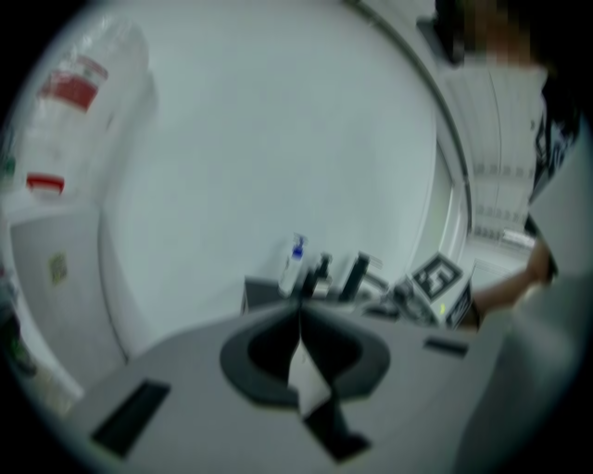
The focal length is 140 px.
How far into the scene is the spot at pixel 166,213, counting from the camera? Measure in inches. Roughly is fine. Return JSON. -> {"answer_in": 11}
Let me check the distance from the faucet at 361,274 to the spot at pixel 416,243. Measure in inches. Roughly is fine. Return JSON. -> {"answer_in": 25}
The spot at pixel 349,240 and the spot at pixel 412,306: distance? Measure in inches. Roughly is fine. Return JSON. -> {"answer_in": 15}
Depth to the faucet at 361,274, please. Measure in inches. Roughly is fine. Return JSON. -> {"answer_in": 19}
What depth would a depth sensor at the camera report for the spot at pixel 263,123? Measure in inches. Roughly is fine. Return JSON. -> {"answer_in": 13}
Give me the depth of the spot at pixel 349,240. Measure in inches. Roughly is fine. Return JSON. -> {"answer_in": 20}
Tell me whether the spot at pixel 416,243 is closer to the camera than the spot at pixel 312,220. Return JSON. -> {"answer": false}
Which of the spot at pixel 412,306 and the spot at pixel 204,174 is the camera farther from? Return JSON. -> {"answer": "spot at pixel 204,174"}
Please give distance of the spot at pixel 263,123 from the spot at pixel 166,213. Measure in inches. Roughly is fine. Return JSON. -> {"answer_in": 14}
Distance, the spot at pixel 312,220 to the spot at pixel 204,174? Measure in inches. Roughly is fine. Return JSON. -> {"answer_in": 13}
